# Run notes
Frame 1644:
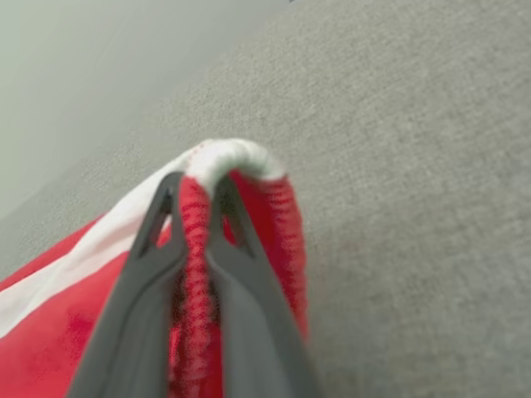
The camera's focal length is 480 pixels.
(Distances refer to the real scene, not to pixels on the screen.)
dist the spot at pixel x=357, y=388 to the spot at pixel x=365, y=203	0.058 m
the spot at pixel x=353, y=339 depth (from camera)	0.141 m
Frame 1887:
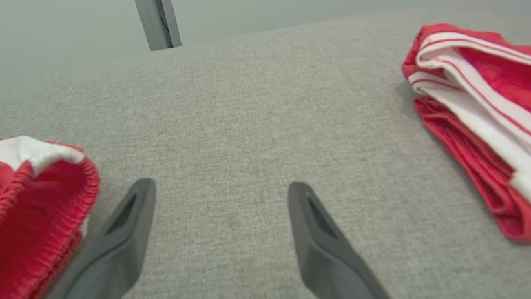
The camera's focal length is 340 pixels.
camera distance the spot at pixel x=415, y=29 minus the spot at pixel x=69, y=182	0.193 m
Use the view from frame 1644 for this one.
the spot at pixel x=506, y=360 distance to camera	0.117 m
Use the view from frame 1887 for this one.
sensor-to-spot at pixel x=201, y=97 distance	0.253 m
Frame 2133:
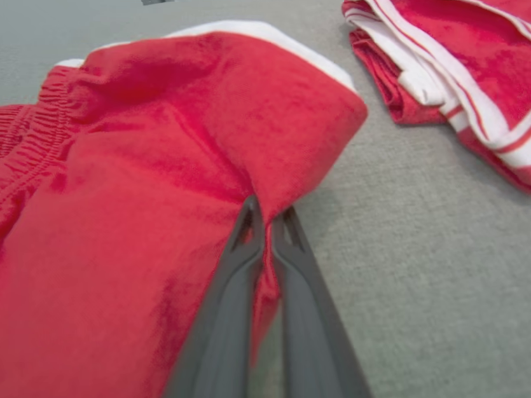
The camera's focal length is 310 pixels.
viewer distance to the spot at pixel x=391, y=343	0.110 m
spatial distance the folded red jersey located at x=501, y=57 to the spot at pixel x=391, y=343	0.159 m
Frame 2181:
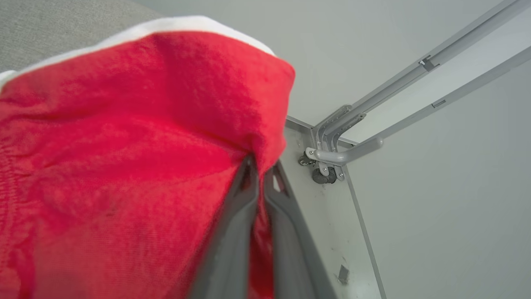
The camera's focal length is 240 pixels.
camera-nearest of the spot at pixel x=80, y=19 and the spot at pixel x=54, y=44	the spot at pixel x=54, y=44
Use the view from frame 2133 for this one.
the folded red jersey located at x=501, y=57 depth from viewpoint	0.159 m
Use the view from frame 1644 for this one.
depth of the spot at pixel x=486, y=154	0.147 m
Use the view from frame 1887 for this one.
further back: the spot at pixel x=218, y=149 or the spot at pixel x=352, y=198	the spot at pixel x=218, y=149
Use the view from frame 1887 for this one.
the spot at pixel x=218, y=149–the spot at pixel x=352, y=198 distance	0.081 m
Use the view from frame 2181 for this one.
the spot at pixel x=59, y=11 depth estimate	0.217 m
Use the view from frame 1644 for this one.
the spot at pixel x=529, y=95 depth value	0.148 m
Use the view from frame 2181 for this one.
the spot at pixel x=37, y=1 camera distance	0.207 m
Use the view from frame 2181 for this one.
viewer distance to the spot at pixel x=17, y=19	0.187 m
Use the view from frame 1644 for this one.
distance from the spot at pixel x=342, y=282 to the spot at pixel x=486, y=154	0.057 m
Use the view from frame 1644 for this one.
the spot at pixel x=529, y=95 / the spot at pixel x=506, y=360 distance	0.078 m
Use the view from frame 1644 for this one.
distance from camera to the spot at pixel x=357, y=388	0.133 m
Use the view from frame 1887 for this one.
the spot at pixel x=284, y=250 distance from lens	0.147 m
